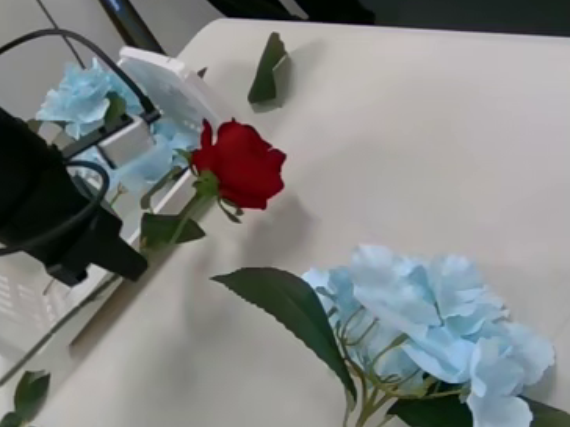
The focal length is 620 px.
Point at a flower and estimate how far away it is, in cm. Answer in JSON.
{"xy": [241, 166], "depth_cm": 52.6}
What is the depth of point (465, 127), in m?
0.483
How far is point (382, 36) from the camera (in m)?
0.651
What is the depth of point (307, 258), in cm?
51.9
